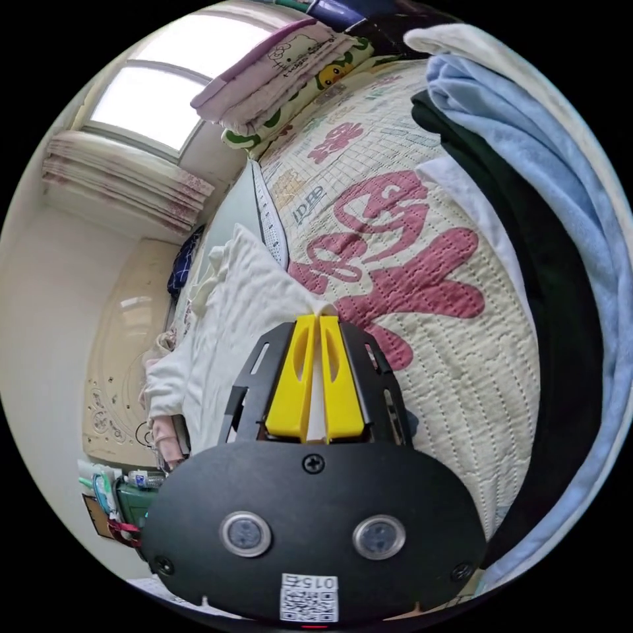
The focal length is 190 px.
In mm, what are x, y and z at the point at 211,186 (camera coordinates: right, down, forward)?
(-1261, -1659, 1724)

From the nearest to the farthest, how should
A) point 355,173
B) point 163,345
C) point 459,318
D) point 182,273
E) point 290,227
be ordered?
point 459,318
point 355,173
point 290,227
point 163,345
point 182,273

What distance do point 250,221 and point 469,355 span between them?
0.731 m

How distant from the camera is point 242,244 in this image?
45.8 centimetres

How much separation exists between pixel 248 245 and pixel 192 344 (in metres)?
0.588

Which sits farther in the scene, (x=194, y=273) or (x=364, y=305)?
(x=194, y=273)

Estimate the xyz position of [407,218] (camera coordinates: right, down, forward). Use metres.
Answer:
(0.129, -0.141, 0.214)

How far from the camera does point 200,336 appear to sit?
26.06 inches

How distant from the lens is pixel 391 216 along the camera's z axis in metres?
0.234

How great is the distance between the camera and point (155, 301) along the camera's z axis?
1.849m

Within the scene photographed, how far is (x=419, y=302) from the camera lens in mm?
193

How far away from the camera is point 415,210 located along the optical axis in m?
0.207

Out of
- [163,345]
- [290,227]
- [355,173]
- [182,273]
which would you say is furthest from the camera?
[182,273]

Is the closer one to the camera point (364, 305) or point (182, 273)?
point (364, 305)

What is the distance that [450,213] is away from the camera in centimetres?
17.1

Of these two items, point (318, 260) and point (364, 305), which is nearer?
point (364, 305)

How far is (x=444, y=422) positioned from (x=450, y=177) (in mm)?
263

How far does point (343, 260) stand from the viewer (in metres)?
0.287

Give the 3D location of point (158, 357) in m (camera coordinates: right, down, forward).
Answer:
(-1.294, 0.300, 1.214)

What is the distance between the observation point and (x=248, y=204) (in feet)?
2.329

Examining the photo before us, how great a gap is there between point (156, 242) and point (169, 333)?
1914 mm

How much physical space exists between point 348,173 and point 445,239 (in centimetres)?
27.7

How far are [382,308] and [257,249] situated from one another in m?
0.322
